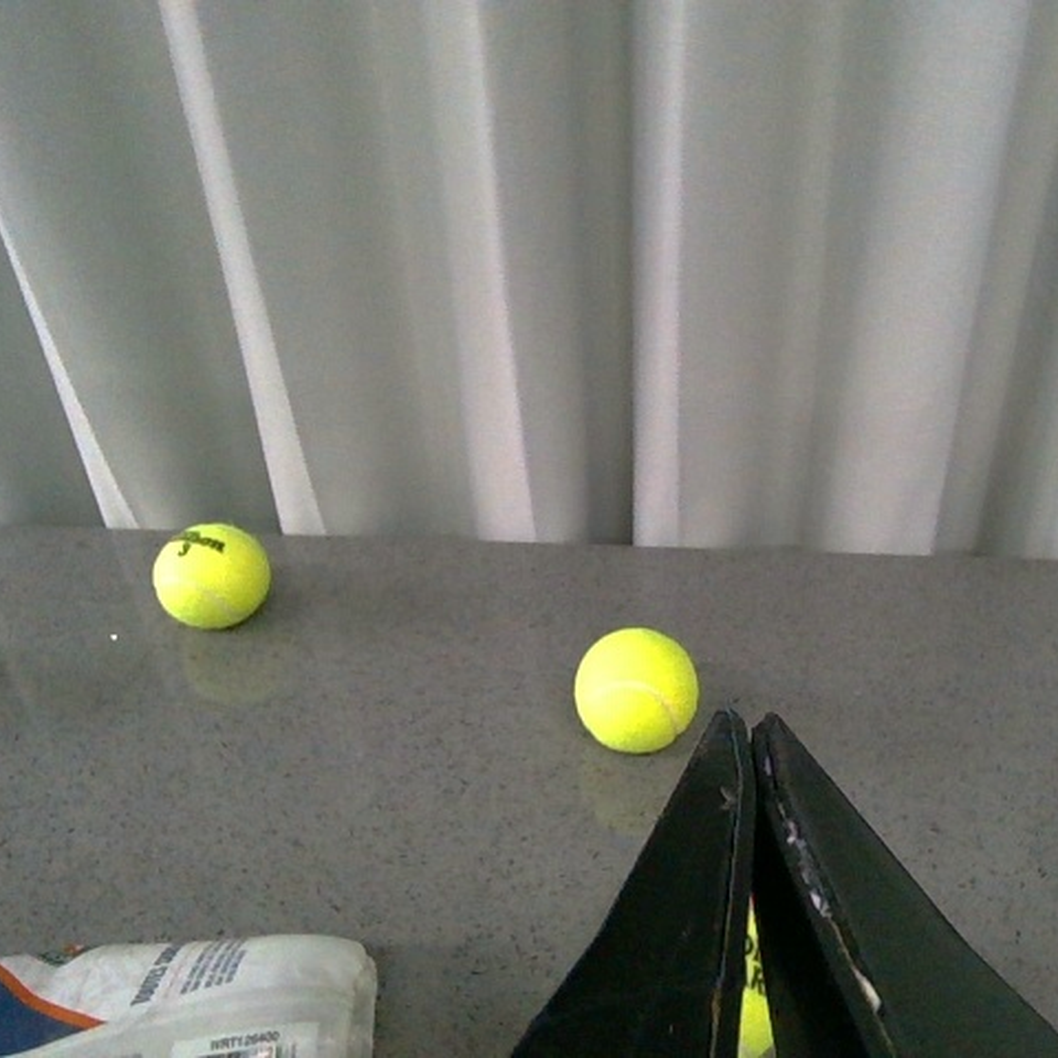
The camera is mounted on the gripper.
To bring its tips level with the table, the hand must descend 0.283 meters.
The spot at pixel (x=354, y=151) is 0.290 meters above the table.
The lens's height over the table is 0.352 meters.
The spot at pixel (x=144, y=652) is 0.000 meters above the table.
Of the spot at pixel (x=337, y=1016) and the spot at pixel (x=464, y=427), the spot at pixel (x=337, y=1016) is lower.
